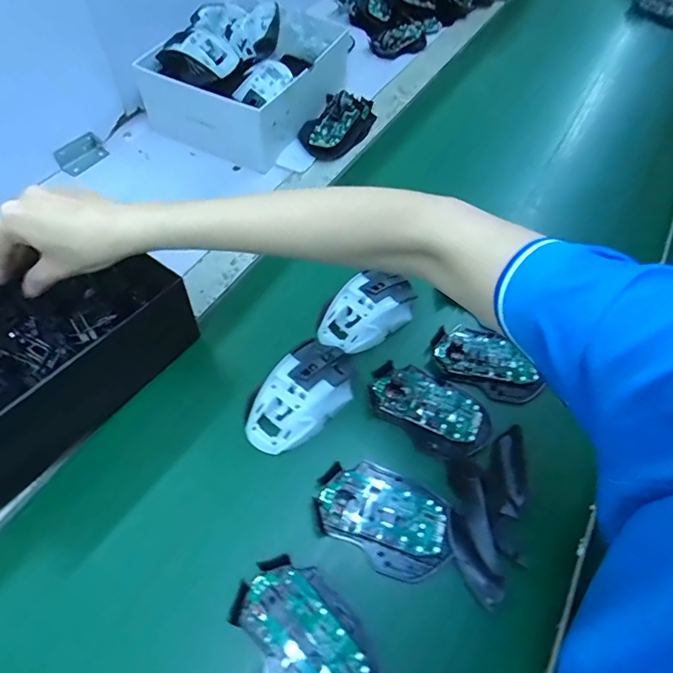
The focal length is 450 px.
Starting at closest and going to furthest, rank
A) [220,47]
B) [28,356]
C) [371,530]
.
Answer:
[371,530] → [28,356] → [220,47]

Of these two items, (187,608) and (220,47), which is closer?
(187,608)

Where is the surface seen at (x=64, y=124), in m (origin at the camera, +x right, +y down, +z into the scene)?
(-0.338, -0.263, 0.561)

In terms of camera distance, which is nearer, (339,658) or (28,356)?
(339,658)

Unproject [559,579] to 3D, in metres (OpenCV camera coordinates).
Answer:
(0.180, 0.196, 0.366)

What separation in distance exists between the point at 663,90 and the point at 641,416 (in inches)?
33.84

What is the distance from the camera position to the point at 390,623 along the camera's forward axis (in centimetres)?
37.2

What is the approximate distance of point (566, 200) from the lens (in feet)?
3.04

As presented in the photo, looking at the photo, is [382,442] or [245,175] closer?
[382,442]

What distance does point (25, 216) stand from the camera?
308 mm

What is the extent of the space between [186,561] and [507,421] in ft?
1.09

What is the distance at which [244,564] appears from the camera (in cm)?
45.4

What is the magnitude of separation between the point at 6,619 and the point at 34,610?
1.8 centimetres

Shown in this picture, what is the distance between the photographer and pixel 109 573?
398mm

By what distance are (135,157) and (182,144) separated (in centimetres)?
6.3

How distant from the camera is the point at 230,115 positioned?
0.55m

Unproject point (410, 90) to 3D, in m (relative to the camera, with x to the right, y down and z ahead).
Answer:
(0.119, -0.396, 0.730)

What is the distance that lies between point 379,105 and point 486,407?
1.666 feet

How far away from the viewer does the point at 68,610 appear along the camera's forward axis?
1.213 feet

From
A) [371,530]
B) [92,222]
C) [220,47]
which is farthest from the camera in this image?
[220,47]

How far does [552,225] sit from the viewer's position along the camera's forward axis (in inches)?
39.36

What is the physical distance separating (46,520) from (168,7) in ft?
4.50

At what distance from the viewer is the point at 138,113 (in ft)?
2.10
